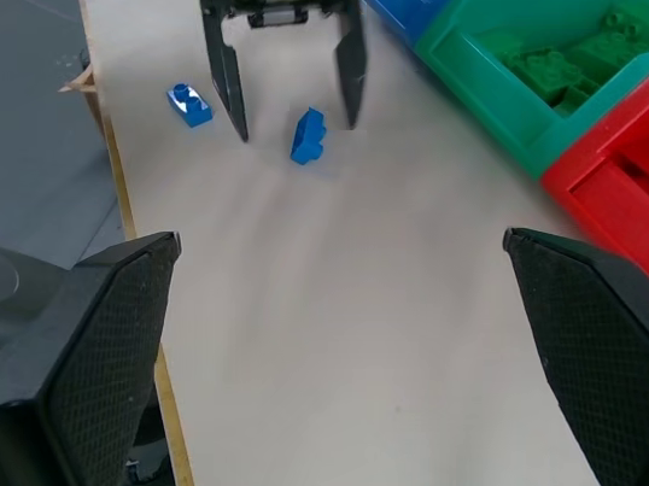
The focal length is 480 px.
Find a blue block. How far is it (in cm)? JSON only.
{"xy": [307, 135], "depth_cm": 26.4}
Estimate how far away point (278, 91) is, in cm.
31.2
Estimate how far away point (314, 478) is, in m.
0.17
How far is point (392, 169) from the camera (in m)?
0.27
